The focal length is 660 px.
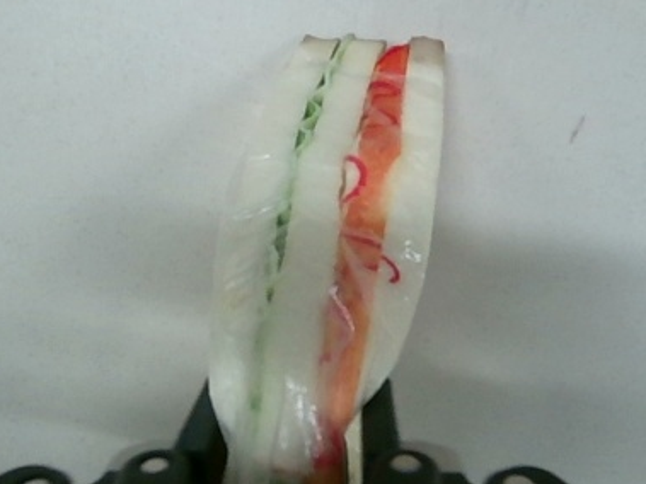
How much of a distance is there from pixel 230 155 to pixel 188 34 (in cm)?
4.1

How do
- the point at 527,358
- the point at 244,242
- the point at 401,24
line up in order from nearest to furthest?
the point at 244,242, the point at 401,24, the point at 527,358

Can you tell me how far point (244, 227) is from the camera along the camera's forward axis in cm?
14.9

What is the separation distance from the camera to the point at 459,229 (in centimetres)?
22.1

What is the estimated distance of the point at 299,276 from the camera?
14.1 cm

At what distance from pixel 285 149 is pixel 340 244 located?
2.9 cm

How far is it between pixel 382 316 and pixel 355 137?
44mm

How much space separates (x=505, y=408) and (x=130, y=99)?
0.164 m

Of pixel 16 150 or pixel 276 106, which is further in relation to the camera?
pixel 16 150

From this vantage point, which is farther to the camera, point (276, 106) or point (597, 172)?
point (597, 172)

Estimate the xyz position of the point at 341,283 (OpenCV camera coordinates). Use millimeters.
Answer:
(4, 9, 140)

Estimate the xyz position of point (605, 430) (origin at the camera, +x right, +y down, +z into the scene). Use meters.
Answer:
(0.100, 0.066, 0.234)

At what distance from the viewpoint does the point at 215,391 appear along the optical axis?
0.141 m

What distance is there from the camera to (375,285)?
0.140 m

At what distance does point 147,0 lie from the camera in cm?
20.7

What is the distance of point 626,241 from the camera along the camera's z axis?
0.727 ft

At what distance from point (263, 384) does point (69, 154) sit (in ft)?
0.395

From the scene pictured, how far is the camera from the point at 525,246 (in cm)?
22.2

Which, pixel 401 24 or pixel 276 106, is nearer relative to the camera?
pixel 276 106

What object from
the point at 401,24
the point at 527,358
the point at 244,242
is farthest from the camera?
the point at 527,358

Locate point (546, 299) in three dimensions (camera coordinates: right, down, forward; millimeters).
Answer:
(77, 19, 225)

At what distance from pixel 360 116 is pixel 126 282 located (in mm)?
106

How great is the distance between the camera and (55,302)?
225 millimetres
